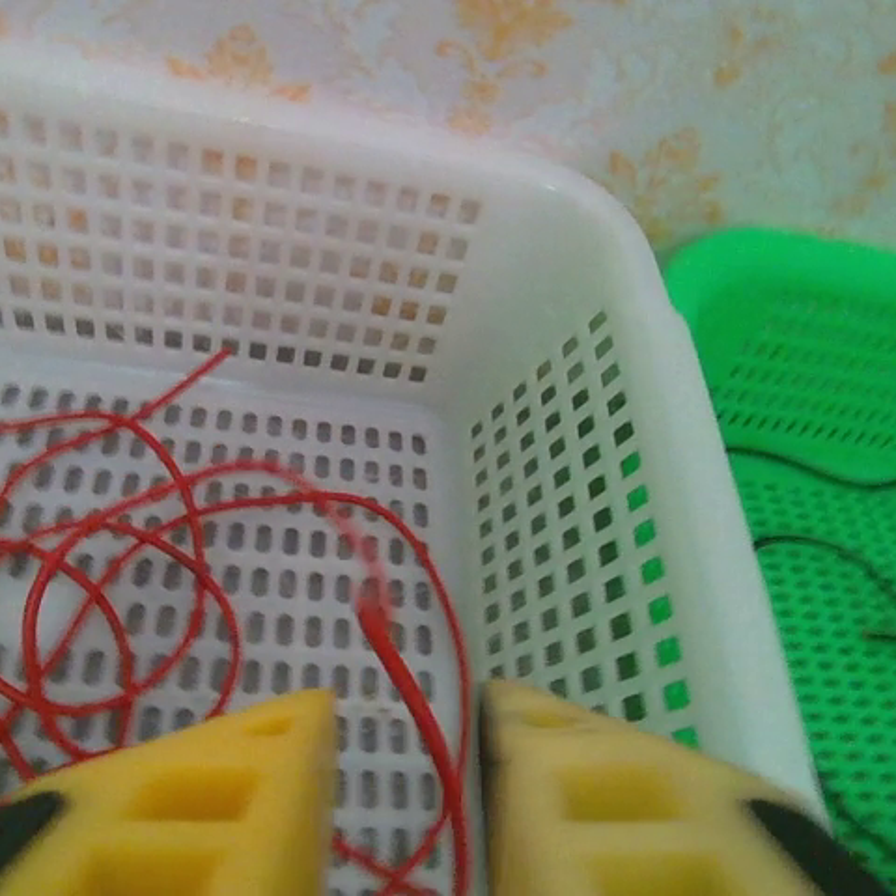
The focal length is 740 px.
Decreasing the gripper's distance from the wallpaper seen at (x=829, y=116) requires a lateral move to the right.
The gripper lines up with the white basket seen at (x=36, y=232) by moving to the left.
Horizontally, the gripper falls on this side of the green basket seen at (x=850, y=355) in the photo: left
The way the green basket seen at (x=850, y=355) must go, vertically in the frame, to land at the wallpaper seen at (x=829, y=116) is up.
